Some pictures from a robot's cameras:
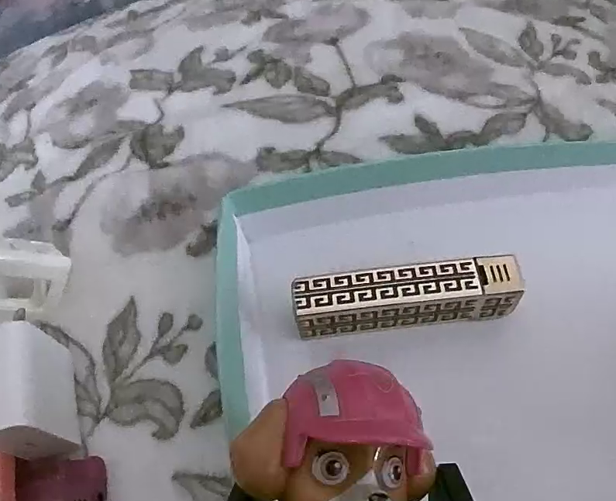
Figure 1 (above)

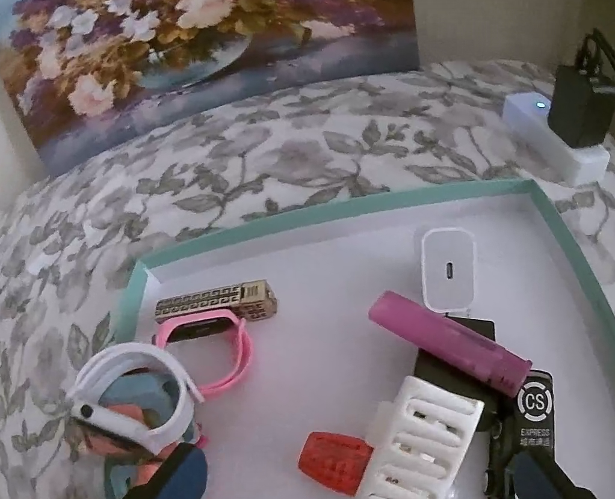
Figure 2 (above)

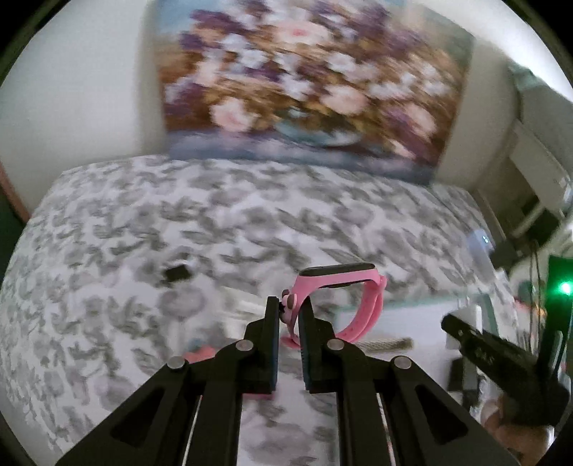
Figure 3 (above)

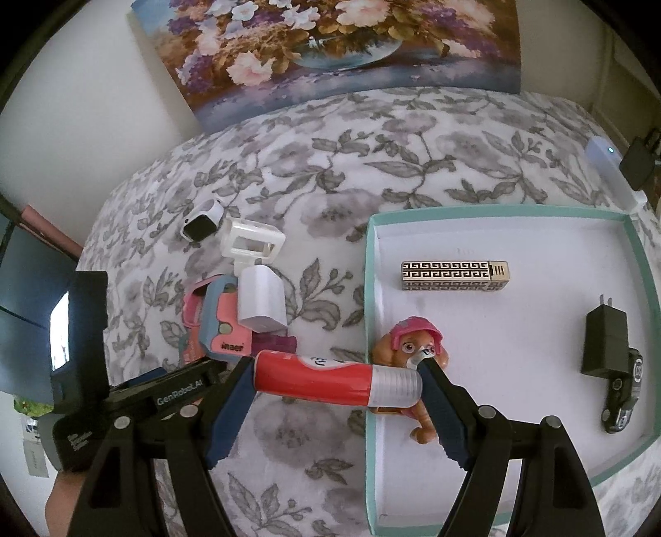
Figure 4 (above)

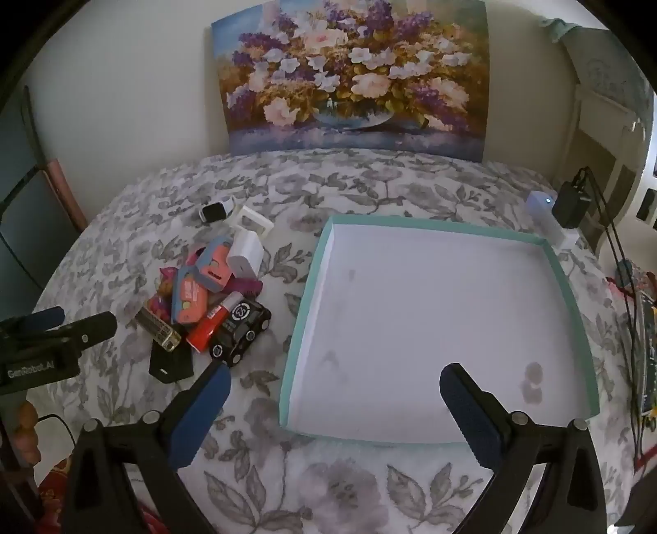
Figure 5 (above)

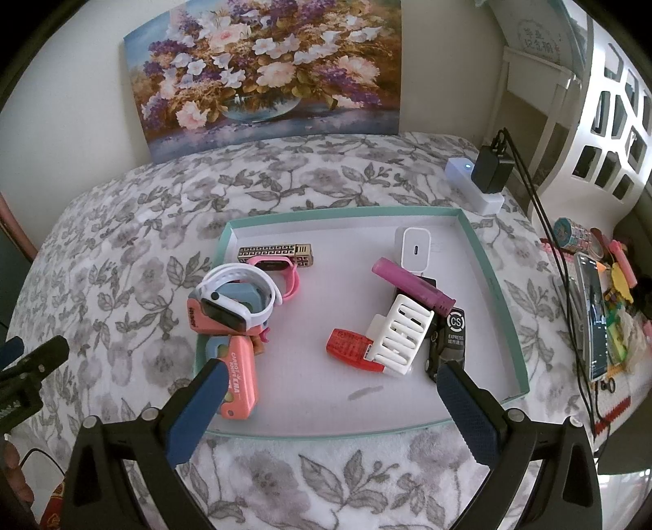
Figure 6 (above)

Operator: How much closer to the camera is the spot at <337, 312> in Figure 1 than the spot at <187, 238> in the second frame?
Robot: 0.146 m
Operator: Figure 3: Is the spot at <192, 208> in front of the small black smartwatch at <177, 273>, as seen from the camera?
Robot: No
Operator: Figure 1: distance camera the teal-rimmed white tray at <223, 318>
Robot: 0.152 m
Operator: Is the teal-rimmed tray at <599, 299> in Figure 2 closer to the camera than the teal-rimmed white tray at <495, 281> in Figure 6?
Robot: Yes
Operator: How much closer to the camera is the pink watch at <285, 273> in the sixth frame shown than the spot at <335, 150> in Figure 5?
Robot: 0.218 m
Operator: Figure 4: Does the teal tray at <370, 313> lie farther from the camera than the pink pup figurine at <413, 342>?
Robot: Yes
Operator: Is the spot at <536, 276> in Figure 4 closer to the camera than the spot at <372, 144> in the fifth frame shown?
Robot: Yes
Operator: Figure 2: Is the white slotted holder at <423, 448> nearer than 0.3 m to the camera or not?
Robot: Yes
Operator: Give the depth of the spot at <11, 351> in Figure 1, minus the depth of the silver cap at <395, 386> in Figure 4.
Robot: 0.040 m
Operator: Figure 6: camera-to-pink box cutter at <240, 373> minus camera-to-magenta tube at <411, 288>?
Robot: -0.031 m
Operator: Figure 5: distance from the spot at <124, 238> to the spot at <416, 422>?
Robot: 0.590 m
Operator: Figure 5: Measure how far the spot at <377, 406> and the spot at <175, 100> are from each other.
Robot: 0.855 m
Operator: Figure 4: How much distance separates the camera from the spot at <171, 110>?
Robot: 0.376 m
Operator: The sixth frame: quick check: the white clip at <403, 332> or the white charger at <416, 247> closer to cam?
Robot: The white clip
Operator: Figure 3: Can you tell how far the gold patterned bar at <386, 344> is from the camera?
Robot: 0.215 m
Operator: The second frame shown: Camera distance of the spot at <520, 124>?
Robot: 0.297 m
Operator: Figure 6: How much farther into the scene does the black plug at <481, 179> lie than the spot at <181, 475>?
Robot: 0.139 m
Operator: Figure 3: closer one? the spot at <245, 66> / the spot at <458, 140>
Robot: The spot at <245, 66>
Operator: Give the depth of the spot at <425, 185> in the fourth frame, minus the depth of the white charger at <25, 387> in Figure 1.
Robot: 0.077 m
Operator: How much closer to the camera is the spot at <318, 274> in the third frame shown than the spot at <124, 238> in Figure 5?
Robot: 0.265 m
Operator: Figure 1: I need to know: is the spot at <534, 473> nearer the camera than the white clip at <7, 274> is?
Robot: Yes
